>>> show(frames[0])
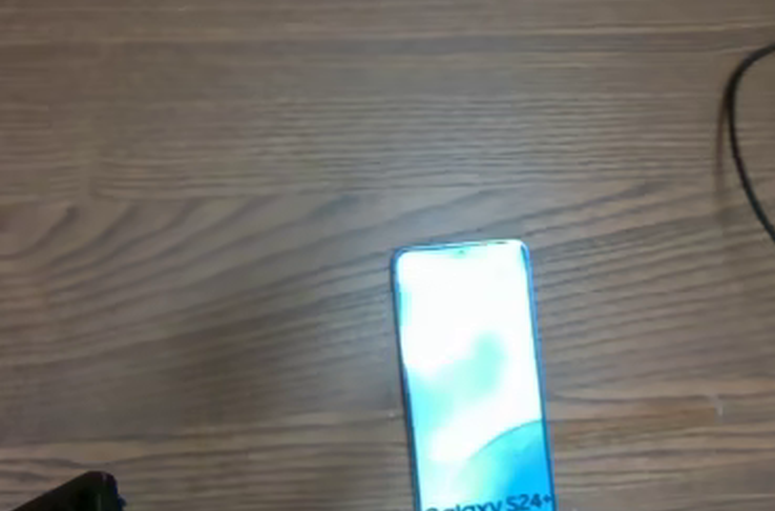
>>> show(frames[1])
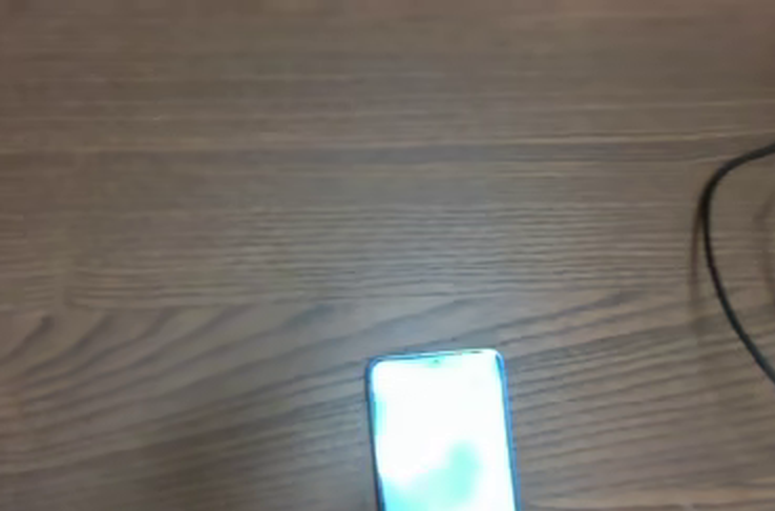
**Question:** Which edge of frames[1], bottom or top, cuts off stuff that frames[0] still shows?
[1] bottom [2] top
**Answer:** [1] bottom

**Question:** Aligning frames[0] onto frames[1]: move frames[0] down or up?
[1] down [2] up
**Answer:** [1] down

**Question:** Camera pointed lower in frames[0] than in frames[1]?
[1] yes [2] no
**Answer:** [1] yes

